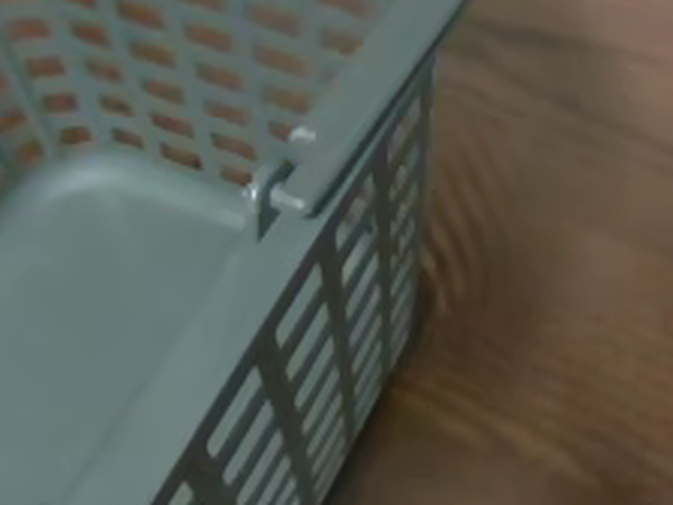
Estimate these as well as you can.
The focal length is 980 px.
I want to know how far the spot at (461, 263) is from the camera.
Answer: 55 centimeters.
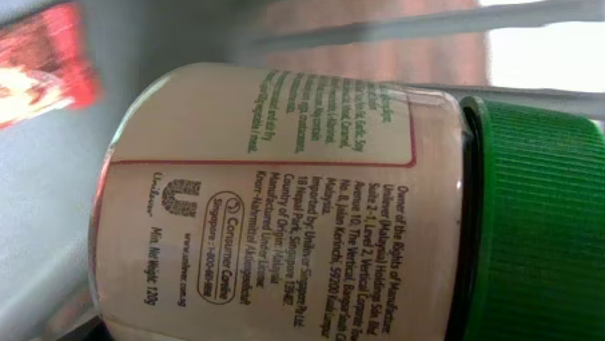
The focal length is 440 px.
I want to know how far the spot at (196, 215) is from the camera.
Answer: 7 centimeters.
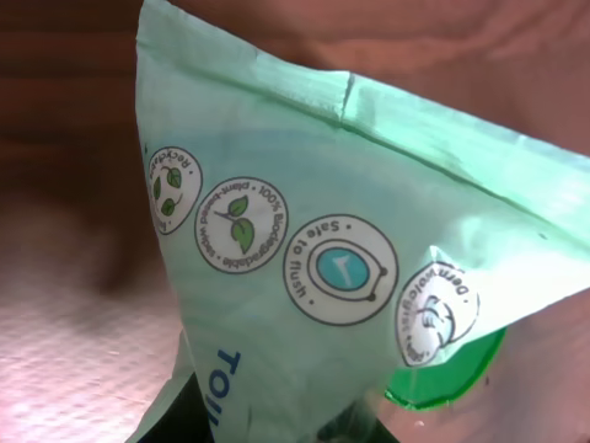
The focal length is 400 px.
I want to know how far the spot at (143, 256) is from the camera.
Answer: 14 centimeters.
